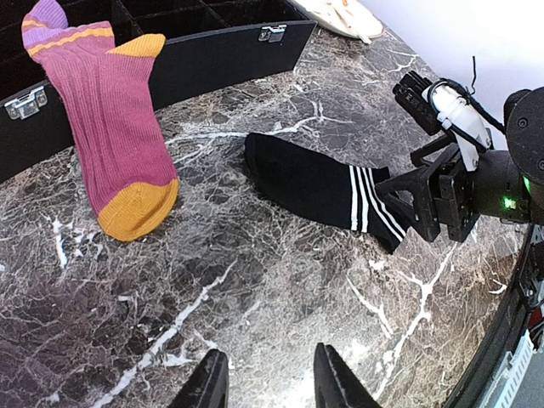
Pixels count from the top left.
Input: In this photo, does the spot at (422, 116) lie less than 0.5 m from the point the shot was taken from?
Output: Yes.
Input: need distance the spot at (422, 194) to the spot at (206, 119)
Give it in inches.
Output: It comes to 7.9 in.
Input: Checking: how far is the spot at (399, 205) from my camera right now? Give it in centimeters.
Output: It's roughly 26.0 cm from the lens.
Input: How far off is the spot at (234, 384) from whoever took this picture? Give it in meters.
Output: I'd say 0.177 m.
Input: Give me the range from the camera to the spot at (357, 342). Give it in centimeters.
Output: It's 21.6 cm away.
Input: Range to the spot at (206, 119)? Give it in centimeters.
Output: That's 26.5 cm.
